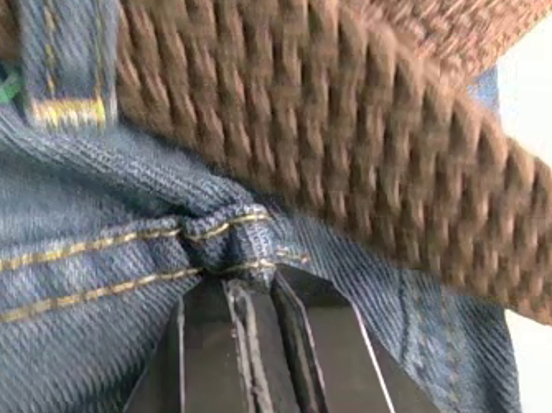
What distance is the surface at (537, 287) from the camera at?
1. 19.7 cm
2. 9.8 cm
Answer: 2.
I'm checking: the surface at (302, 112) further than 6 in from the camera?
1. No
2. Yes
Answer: 1.
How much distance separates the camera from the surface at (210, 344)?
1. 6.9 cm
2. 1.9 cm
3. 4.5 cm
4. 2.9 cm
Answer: 1.
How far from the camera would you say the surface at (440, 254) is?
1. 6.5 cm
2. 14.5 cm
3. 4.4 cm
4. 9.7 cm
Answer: 4.
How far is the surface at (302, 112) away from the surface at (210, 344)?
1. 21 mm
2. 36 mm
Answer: 2.
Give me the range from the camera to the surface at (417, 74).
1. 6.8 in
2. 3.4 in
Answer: 2.
